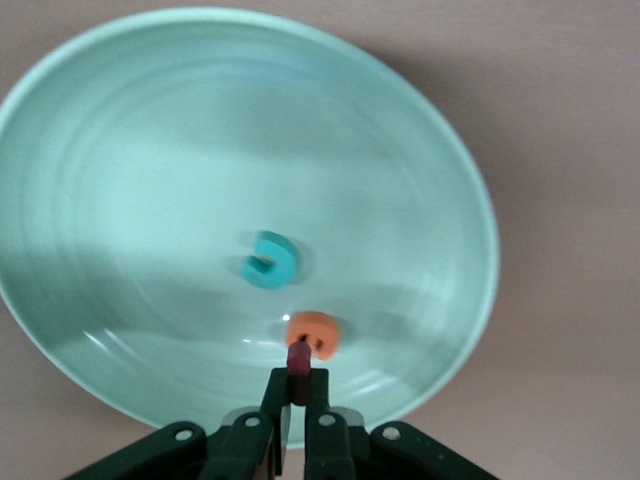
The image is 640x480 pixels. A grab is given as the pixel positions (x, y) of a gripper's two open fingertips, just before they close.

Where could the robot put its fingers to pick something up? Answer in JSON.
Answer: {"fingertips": [[225, 239], [315, 279]]}

